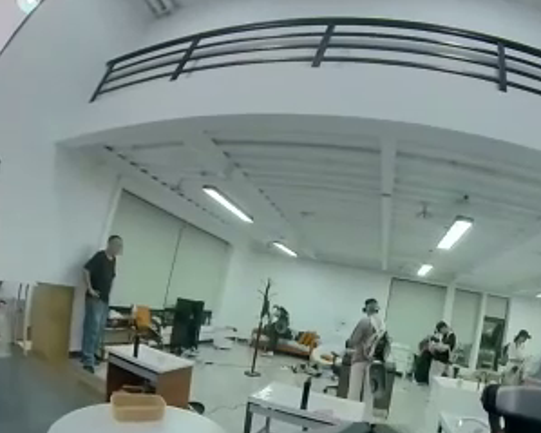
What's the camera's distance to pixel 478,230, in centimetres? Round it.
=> Approx. 309 centimetres
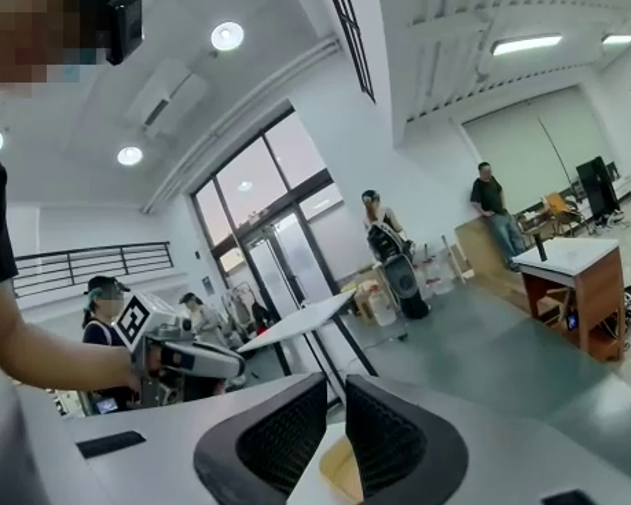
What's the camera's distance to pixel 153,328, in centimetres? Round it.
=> Approx. 24 centimetres
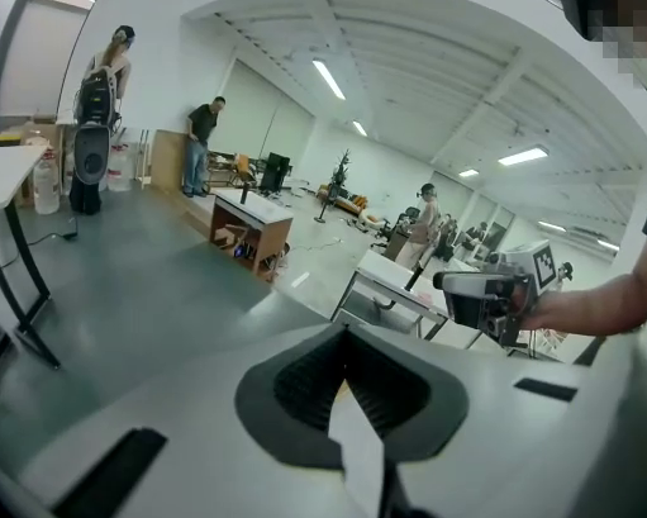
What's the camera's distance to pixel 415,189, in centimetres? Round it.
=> Approx. 439 centimetres
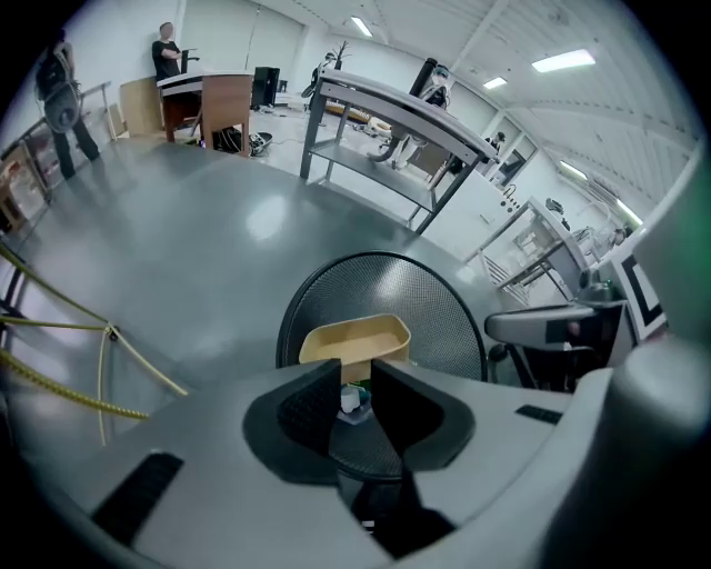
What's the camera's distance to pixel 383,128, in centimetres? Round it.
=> Approx. 363 centimetres
